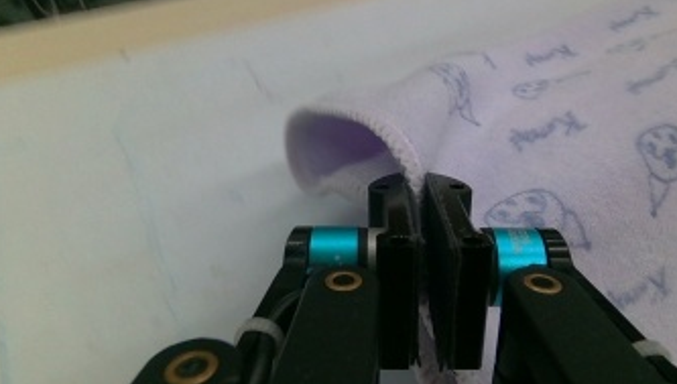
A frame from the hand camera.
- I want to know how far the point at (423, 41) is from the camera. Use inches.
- Close to 10.1 in.
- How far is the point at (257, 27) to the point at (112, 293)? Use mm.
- About 170 mm apart.
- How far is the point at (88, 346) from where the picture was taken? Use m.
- It's roughly 0.155 m from the lens.
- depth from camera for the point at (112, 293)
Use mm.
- It's 166 mm away.
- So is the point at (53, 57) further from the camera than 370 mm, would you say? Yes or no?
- no
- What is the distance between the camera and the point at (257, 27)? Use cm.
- It's 26.4 cm away.
